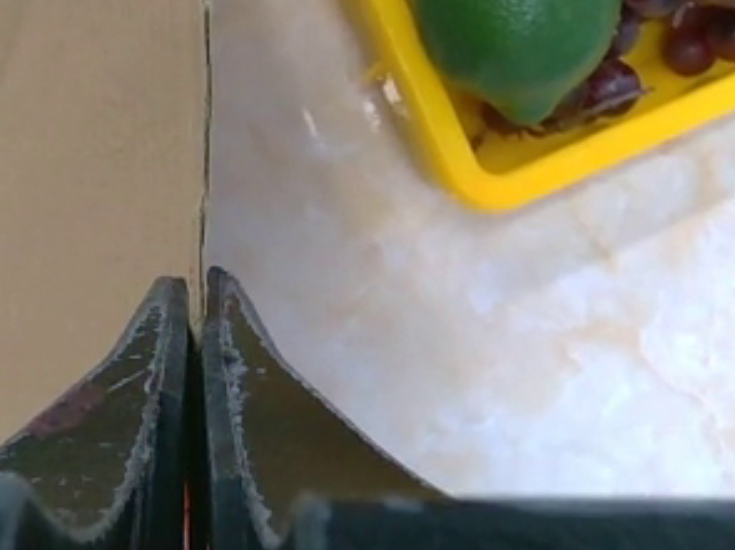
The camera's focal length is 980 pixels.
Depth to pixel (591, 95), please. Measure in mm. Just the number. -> 341
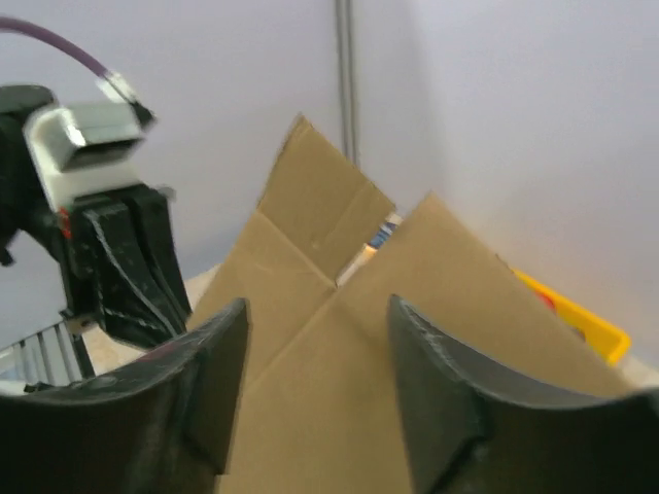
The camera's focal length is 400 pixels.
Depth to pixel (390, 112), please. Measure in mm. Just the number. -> 858
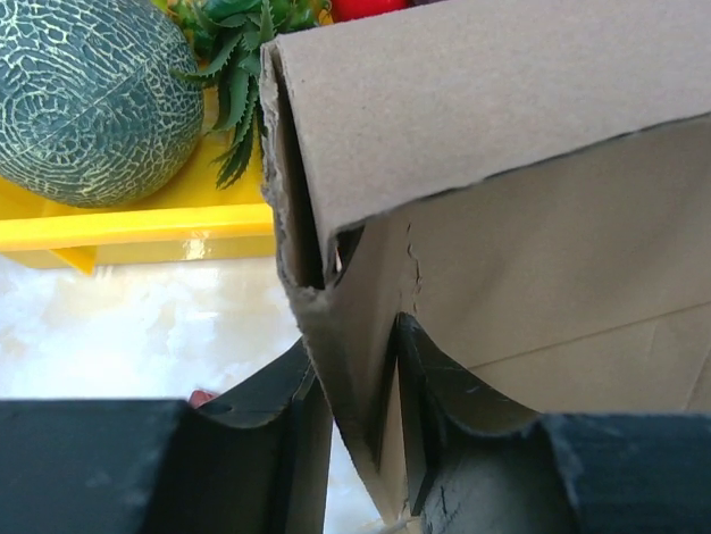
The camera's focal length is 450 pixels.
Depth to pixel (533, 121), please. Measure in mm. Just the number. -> 83
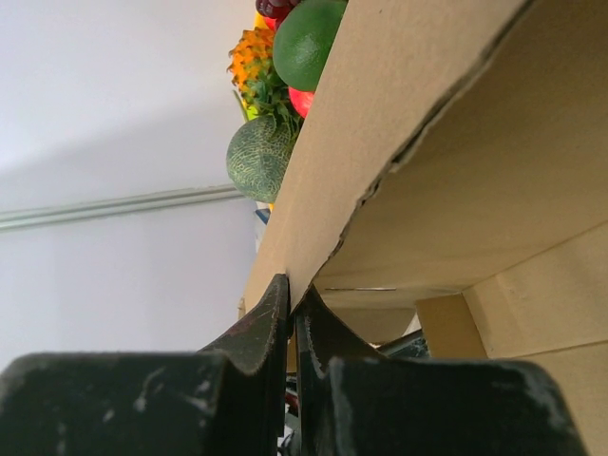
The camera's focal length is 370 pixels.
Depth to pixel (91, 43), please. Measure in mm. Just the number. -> 500
